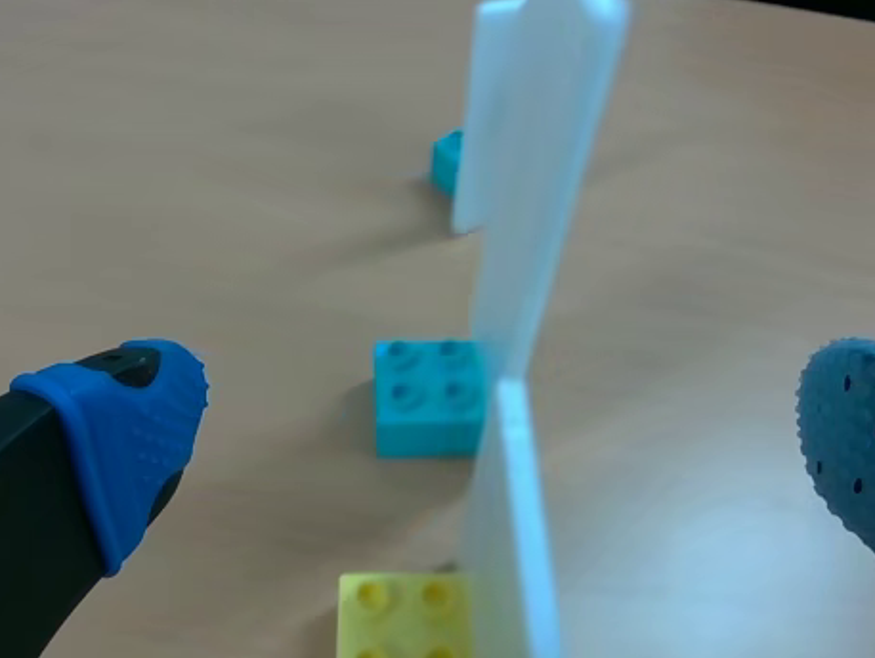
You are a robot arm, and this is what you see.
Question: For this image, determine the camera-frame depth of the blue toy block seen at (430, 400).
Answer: I'd say 222 mm.

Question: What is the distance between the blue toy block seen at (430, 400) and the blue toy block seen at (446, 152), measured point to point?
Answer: About 126 mm, straight-line.

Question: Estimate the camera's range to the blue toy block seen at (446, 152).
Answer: The camera is 306 mm from the blue toy block seen at (446, 152).

